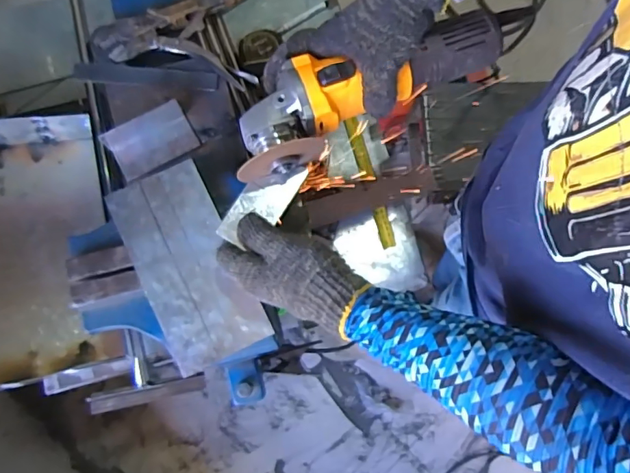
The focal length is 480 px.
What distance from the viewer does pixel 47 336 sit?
0.67 meters

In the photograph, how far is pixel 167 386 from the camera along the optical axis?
0.71 meters

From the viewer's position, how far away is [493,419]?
12.76 inches

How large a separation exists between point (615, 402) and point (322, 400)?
39.31 inches

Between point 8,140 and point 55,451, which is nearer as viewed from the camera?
point 8,140

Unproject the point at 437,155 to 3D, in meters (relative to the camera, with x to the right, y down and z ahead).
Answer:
(0.245, -0.163, 0.969)

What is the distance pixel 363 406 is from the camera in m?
1.23

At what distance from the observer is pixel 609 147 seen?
29.2cm

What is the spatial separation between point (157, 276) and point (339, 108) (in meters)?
0.25

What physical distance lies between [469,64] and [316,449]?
3.350 feet

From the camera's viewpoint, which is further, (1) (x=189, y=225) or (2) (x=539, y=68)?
(2) (x=539, y=68)

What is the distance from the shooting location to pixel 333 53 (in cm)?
44.5

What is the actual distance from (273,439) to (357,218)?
2.289 ft

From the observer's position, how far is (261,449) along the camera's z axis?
1.19m

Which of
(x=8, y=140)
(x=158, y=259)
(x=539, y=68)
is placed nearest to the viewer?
(x=158, y=259)

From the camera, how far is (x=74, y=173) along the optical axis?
76.5 cm

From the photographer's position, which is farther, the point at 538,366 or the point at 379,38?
the point at 379,38

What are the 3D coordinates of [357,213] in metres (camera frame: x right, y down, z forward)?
(0.068, -0.037, 0.773)

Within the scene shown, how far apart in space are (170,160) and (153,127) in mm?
44

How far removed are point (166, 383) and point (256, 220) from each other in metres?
0.38

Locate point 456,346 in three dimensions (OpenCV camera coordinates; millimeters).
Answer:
(103, 80, 352)

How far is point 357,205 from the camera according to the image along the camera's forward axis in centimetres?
75.4

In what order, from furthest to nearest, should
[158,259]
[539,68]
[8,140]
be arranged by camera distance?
[539,68] > [8,140] > [158,259]
